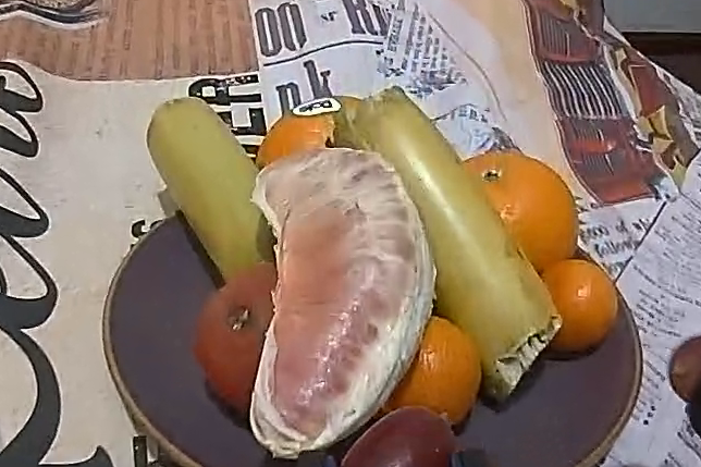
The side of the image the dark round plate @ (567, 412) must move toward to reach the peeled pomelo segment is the left.
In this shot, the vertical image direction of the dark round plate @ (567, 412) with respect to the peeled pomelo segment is down.
